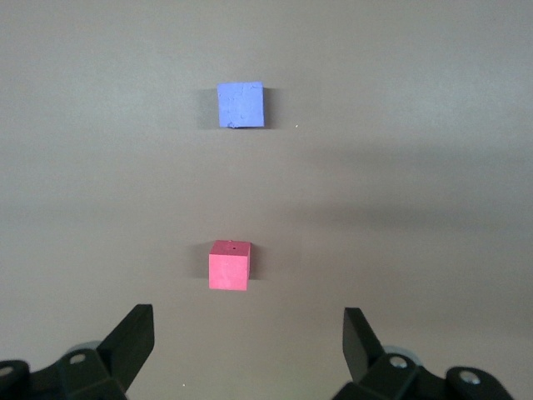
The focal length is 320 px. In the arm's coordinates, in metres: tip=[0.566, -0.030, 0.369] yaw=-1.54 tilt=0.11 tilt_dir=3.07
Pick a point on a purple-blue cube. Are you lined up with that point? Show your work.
Purple-blue cube: pixel (239, 97)
Going straight down, the gripper lands at: (265, 196)
Offset right in the picture ≈ -0.030 m
Offset up in the picture ≈ 0.148 m
Picture right, in the arm's axes = (cos(yaw), sin(yaw)) = (cos(-1.54), sin(-1.54)) = (0.031, -1.000)
Picture up, in the arm's axes = (-sin(yaw), cos(yaw)) = (1.000, 0.031)
Move = offset right × picture right + offset up × picture up = -0.030 × (0.031, -1.000) + 0.148 × (1.000, 0.031) = (0.147, 0.035) m
Target = tip + move = (0.566, -0.030) + (0.147, 0.035) = (0.713, 0.005) m
Length of the move = √(0.147² + 0.035²) = 0.151 m
Lined up (within 0.02 m)? 0.151 ≥ 0.02, so no
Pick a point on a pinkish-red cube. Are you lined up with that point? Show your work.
Pinkish-red cube: pixel (228, 254)
Going straight down, the gripper lands at: (265, 196)
Offset right in the picture ≈ -0.058 m
Offset up in the picture ≈ -0.081 m
Picture right, in the arm's axes = (cos(yaw), sin(yaw)) = (cos(-1.54), sin(-1.54)) = (0.031, -1.000)
Picture up, in the arm's axes = (-sin(yaw), cos(yaw)) = (1.000, 0.031)
Move = offset right × picture right + offset up × picture up = -0.058 × (0.031, -1.000) + (-0.081) × (1.000, 0.031) = (-0.083, 0.055) m
Target = tip + move = (0.566, -0.030) + (-0.083, 0.055) = (0.483, 0.025) m
Length of the move = √((-0.083)² + 0.055²) = 0.100 m
Lined up (within 0.02 m)? 0.100 ≥ 0.02, so no
